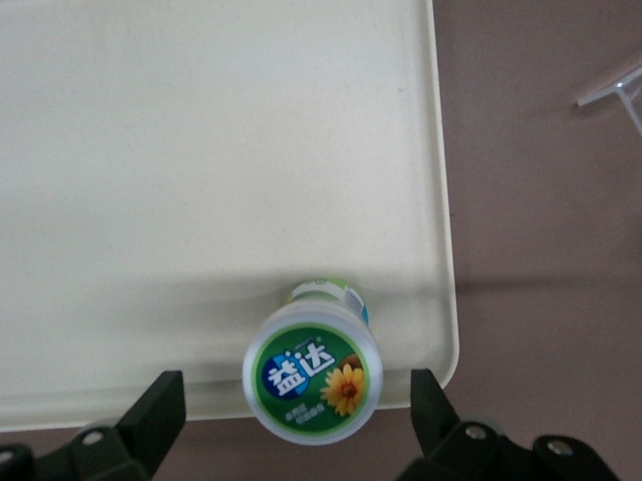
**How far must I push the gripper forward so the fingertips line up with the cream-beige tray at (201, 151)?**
Still 8.3 cm.

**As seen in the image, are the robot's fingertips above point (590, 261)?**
No.

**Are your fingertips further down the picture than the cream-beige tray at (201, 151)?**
Yes.

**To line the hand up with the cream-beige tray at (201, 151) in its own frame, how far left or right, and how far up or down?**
Go 6.3 cm to the left and 9.6 cm up.

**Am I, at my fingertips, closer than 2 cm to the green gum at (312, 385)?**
Yes

